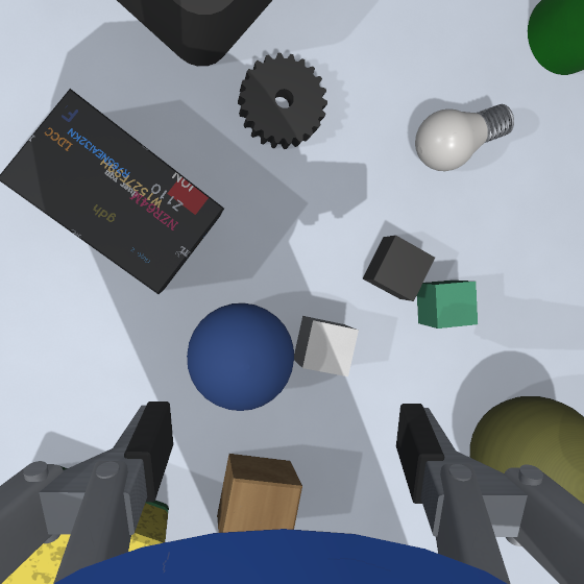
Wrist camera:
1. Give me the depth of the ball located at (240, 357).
21.4 centimetres
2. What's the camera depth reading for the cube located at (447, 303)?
26.1 centimetres
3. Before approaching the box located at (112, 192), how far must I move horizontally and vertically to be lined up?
left 7.4 centimetres, then up 4.4 centimetres
